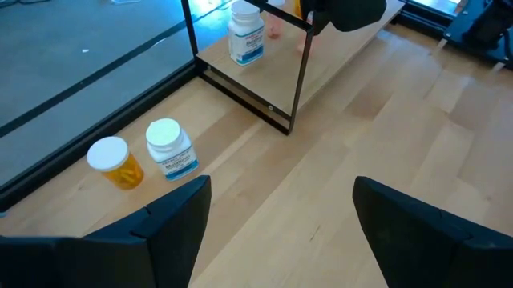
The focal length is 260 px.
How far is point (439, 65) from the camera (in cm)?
50.0
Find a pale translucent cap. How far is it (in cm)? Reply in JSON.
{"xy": [107, 153], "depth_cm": 29.8}
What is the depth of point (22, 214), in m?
0.33
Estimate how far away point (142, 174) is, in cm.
35.4
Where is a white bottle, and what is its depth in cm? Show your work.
Pixel: (170, 145)
Opposite edges: (153, 158), (188, 136)
Size in pixels = sqrt((188 - 153)^2 + (158 - 136)^2) = 41 px
True size: about 4.7 cm
Depth = focal length * true size / size in pixels = 260 * 4.7 / 41 = 29.8 cm
